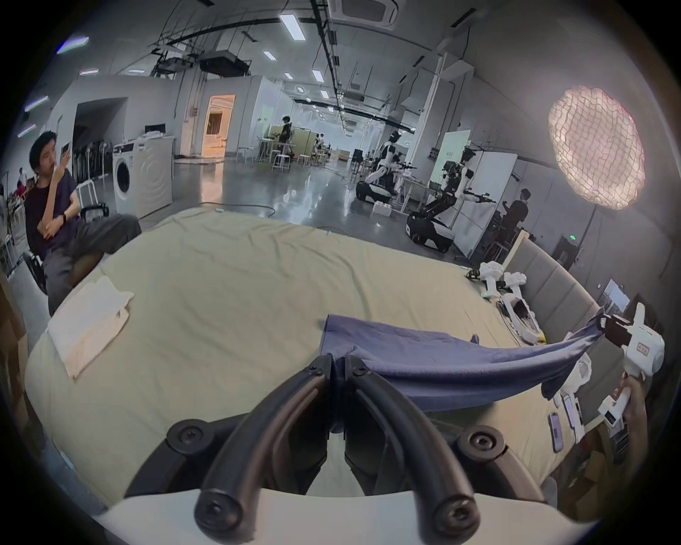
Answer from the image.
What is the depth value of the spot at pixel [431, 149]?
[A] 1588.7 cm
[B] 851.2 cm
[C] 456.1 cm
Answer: C
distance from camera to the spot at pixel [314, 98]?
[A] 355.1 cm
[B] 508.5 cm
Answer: B
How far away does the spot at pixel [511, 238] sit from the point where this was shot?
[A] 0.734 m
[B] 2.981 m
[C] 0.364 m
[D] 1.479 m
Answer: B
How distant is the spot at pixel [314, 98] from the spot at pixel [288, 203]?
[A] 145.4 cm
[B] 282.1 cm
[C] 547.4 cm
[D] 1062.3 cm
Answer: C
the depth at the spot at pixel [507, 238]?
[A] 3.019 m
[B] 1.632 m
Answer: A
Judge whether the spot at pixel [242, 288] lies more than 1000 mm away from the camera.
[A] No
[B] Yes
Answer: A
